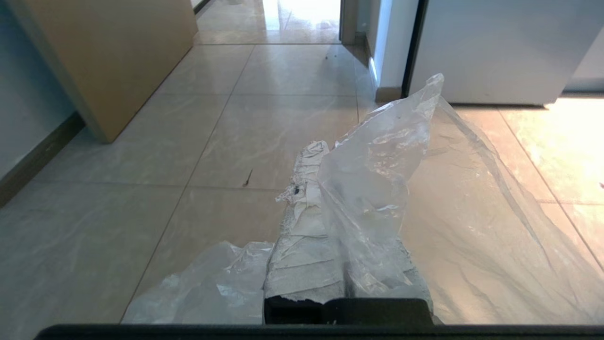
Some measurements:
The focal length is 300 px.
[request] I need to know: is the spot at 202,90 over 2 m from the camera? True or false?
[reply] false
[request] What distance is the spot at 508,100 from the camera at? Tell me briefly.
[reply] It's roughly 1.31 m from the lens.
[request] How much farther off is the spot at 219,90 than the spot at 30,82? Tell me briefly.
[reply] The gap is 0.41 m.
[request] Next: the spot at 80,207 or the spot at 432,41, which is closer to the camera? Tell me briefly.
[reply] The spot at 80,207 is nearer the lens.
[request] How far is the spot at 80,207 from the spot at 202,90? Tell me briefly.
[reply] Close to 0.78 m.
